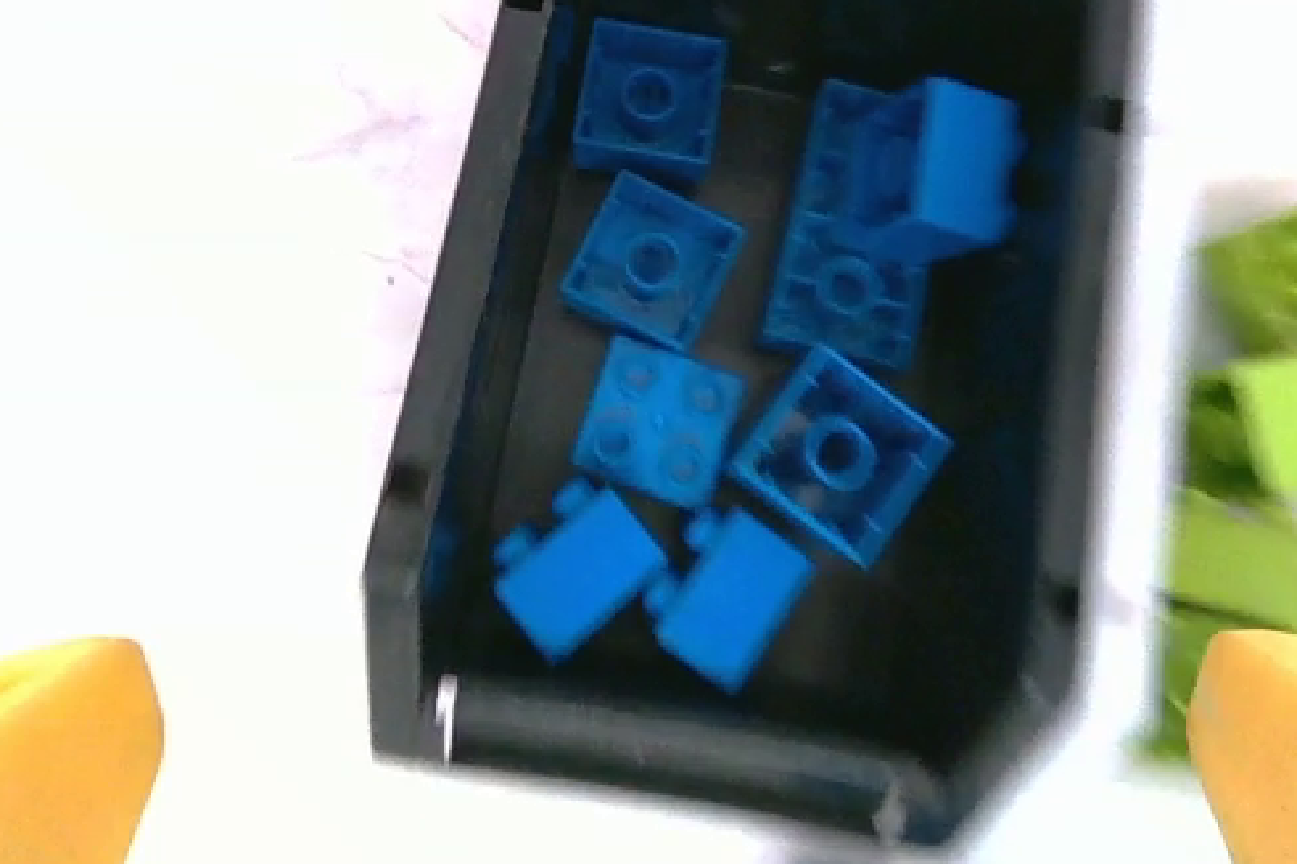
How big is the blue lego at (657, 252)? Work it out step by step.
Physical size ~ 3.3 cm
Opposite edges: (620, 328), (683, 200)
Size in the image = sqrt((683 - 620)**2 + (328 - 200)**2) = 143 px
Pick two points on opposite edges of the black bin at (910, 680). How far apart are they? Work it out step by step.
Physical size ~ 11.7 cm
Opposite edges: (434, 287), (1095, 400)
Size in the image = sqrt((1095 - 434)**2 + (400 - 287)**2) = 671 px
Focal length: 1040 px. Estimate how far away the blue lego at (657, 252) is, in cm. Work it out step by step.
Depth = focal length * physical size / size in the image = 1040 * 3.3 / 143 = 24.0 cm
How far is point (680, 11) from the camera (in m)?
0.232
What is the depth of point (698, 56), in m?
0.244
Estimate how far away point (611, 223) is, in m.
0.243
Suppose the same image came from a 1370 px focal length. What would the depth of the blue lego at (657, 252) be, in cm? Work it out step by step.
Depth = focal length * physical size / size in the image = 1370 * 3.3 / 143 = 31.6 cm
